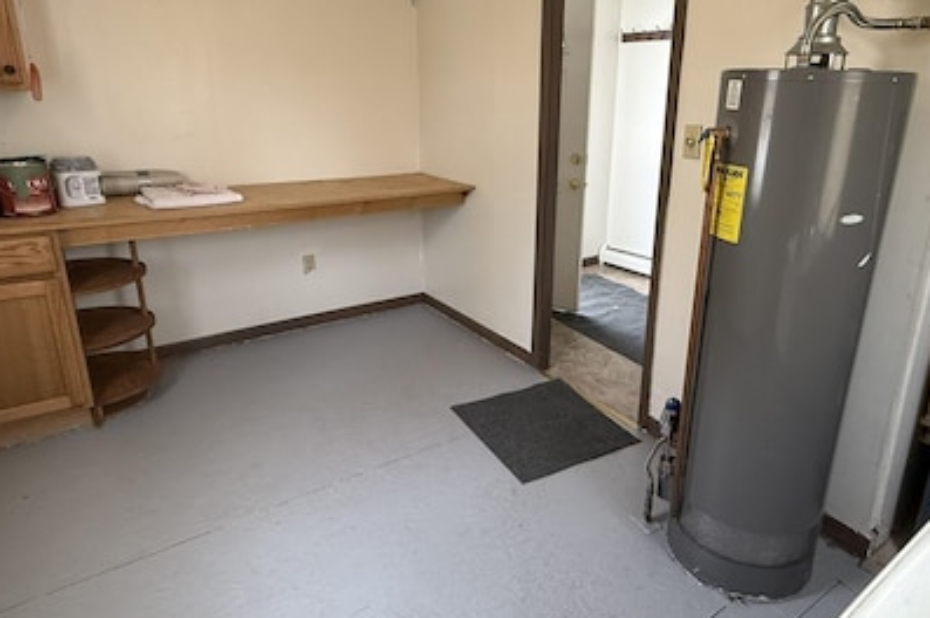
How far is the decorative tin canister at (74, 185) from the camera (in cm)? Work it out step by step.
Endpoints: (53, 182), (102, 182)
Actual size: about 20.8 cm
Size in pixels = 102 - 53 = 49 px
Focal length: about 580 px
Depth = focal length * actual size / size in pixels = 580 * 20.8 / 49 = 246.2 cm
